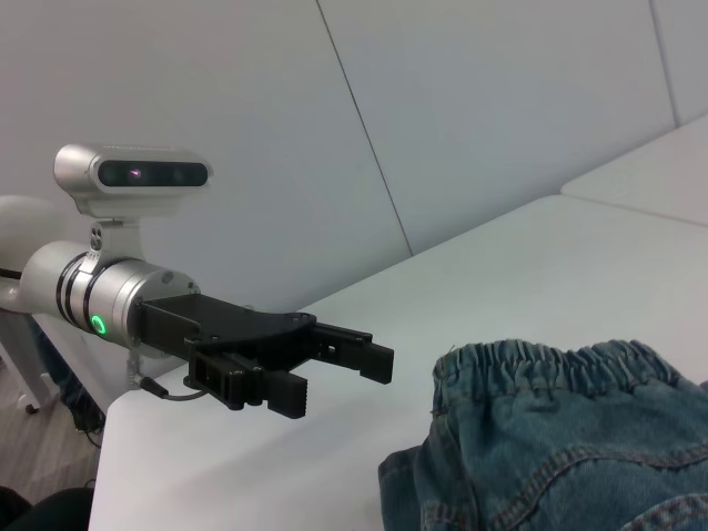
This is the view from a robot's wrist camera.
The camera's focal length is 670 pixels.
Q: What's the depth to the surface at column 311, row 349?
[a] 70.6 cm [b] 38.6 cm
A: [b] 38.6 cm
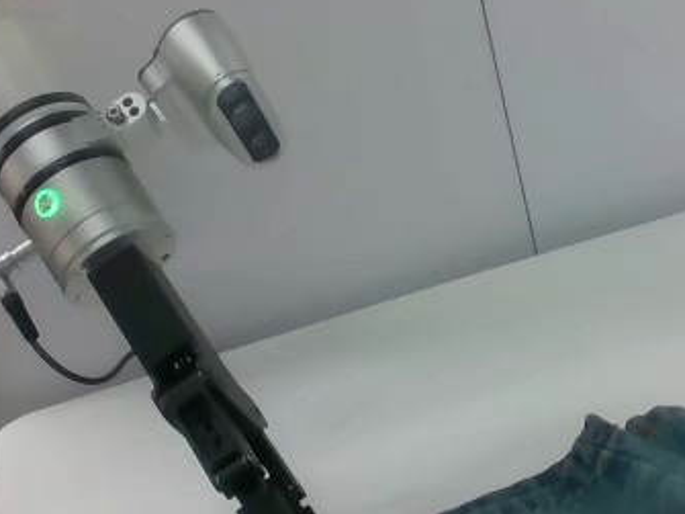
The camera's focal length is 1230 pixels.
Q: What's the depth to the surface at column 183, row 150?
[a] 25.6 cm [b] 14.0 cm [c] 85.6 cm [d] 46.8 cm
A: [c] 85.6 cm
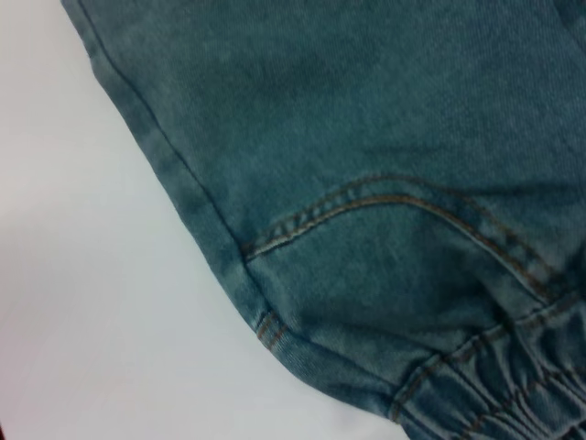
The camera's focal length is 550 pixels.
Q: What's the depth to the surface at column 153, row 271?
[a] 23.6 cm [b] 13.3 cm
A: [a] 23.6 cm
